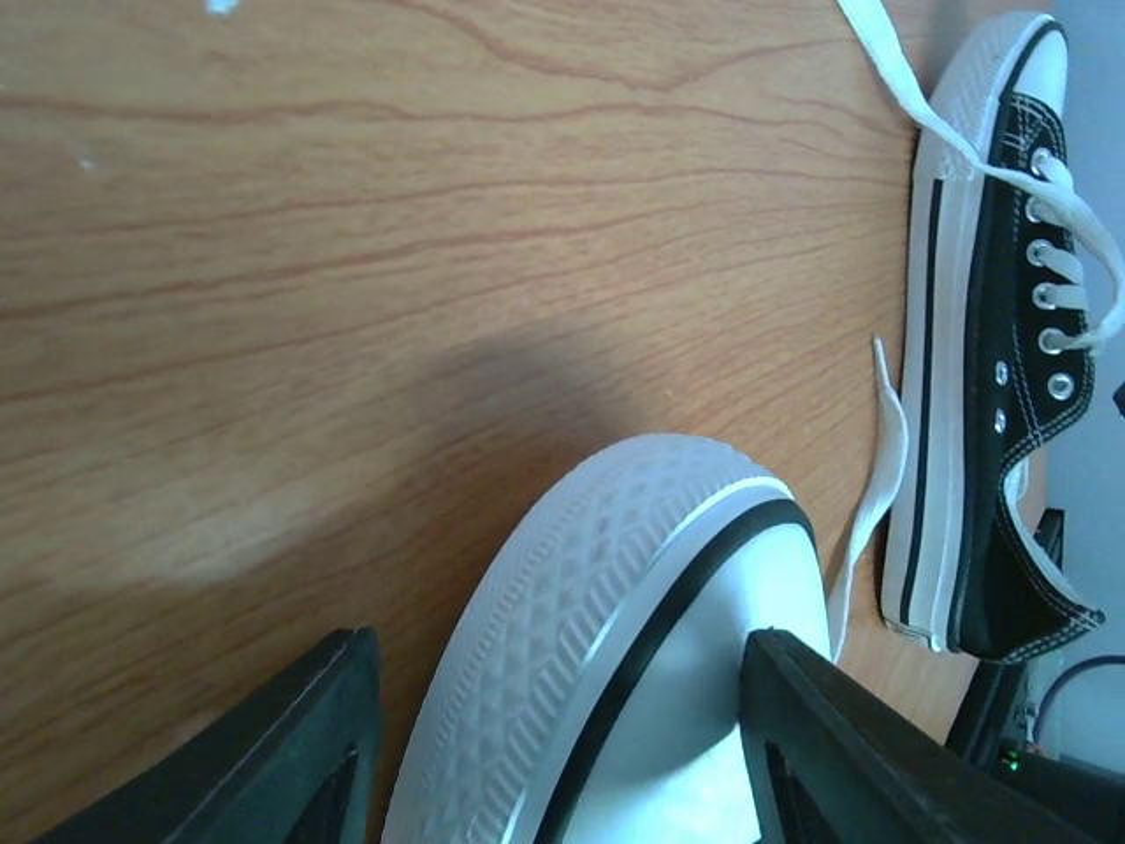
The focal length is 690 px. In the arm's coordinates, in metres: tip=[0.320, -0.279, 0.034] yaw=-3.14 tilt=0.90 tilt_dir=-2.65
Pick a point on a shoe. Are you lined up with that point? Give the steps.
Shoe: at (1002, 343)
Spot straight below the gripper: (561, 673)
Error right in the image ≈ 0.227 m
Error up in the image ≈ 0.056 m
Image right, in the arm's axes = (cos(yaw), sin(yaw)) = (cos(-3.14), sin(-3.14)) = (-1.000, -0.002)
Image up, in the arm's axes = (-sin(yaw), cos(yaw)) = (0.002, -1.000)
Move = error right · image right + error up · image up = 0.227 · (-1.000, -0.002) + 0.056 · (0.002, -1.000) = (-0.227, -0.056) m
Goal = tip + move = (0.320, -0.279) + (-0.227, -0.056) = (0.093, -0.335) m
Distance to move = √((-0.227)² + (-0.056)²) = 0.234 m
Lined up (within 0.02 m)? 0.234 ≥ 0.02, so no
